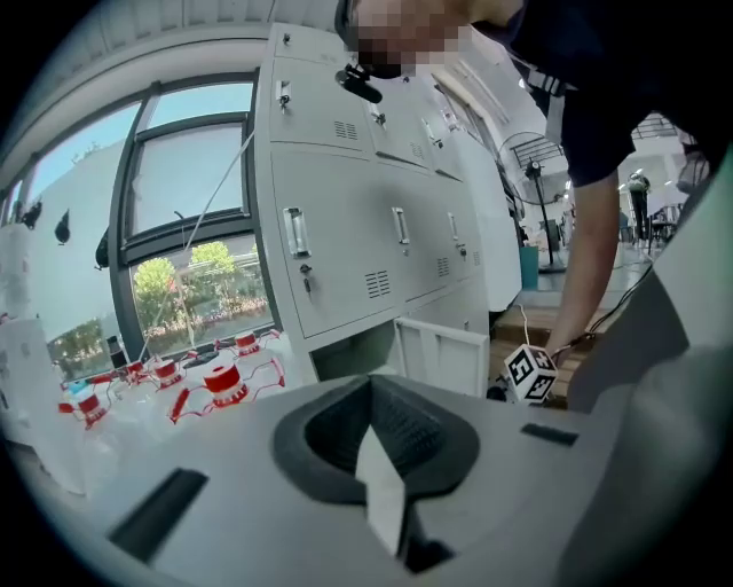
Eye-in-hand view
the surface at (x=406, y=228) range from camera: 20.8 inches
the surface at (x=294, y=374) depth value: 13.2 inches
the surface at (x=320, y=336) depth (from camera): 14.2 inches
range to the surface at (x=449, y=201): 27.4 inches
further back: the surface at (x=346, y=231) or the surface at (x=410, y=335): the surface at (x=410, y=335)
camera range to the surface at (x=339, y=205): 15.3 inches
